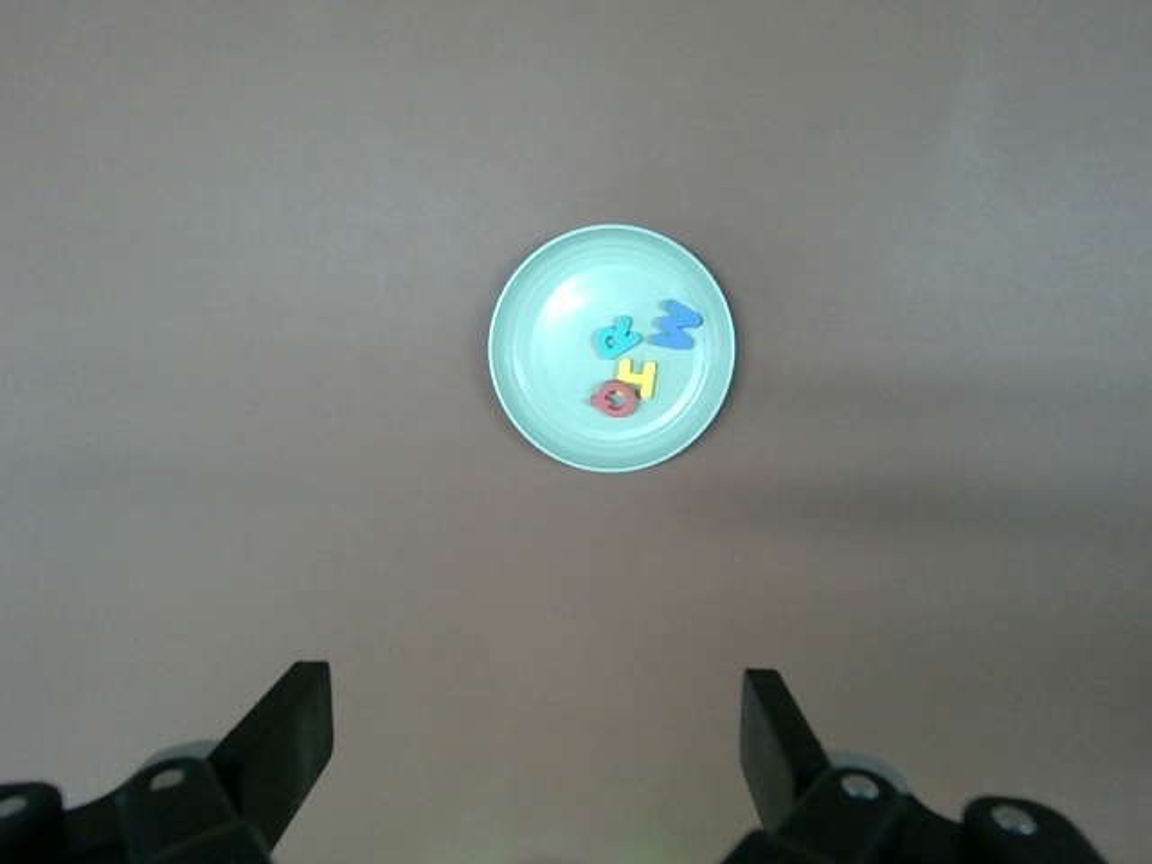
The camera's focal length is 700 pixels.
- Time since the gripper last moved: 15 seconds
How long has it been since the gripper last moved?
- 15 seconds
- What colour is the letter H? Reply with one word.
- Yellow
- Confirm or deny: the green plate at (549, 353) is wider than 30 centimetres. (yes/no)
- No
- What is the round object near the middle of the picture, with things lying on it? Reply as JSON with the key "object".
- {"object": "plate"}
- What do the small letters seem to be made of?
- Plastic or foam
